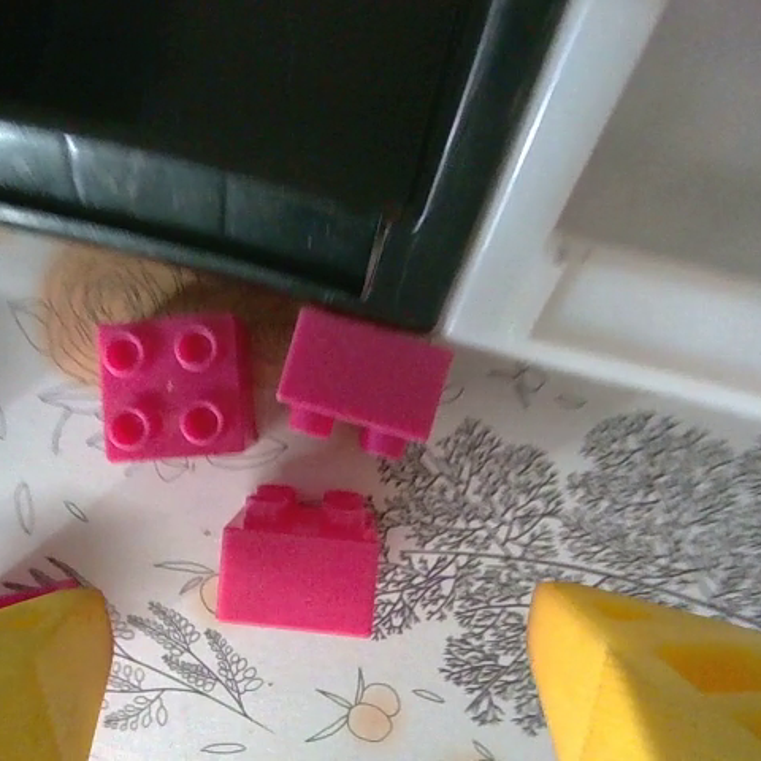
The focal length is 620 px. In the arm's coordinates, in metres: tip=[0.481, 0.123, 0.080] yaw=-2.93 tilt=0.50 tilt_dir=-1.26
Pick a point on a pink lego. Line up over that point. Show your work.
Pink lego: at (297, 558)
Going straight down, the gripper lands at: (326, 569)
Offset right in the picture ≈ -0.006 m
Offset up in the picture ≈ 0.002 m
Picture right, in the arm's axes = (cos(yaw), sin(yaw)) = (cos(-2.93), sin(-2.93)) = (-0.978, -0.210)
Picture up, in the arm's axes = (-sin(yaw), cos(yaw)) = (0.210, -0.978)
Move = offset right * picture right + offset up * picture up = -0.006 * (-0.978, -0.210) + 0.002 * (0.210, -0.978) = (0.006, -0.001) m
Goal = tip + move = (0.481, 0.123) + (0.006, -0.001) = (0.487, 0.122) m
Distance to move = sqrt(0.006^2 + (-0.001)^2) = 0.006 m
Lined up to begin with (within 0.02 m)? 0.006 < 0.02, so yes
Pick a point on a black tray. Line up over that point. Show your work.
Black tray: at (197, 111)
Going straight down, the gripper lands at: (326, 569)
Offset right in the picture ≈ -0.031 m
Offset up in the picture ≈ 0.108 m
Picture right, in the arm's axes = (cos(yaw), sin(yaw)) = (cos(-2.93), sin(-2.93)) = (-0.978, -0.210)
Picture up, in the arm's axes = (-sin(yaw), cos(yaw)) = (0.210, -0.978)
Move = offset right * picture right + offset up * picture up = -0.031 * (-0.978, -0.210) + 0.108 * (0.210, -0.978) = (0.053, -0.099) m
Goal = tip + move = (0.481, 0.123) + (0.053, -0.099) = (0.534, 0.024) m
Distance to move = sqrt(0.053^2 + (-0.099)^2) = 0.112 m
Lined up to begin with (within 0.02 m)? 0.112 >= 0.02, so no
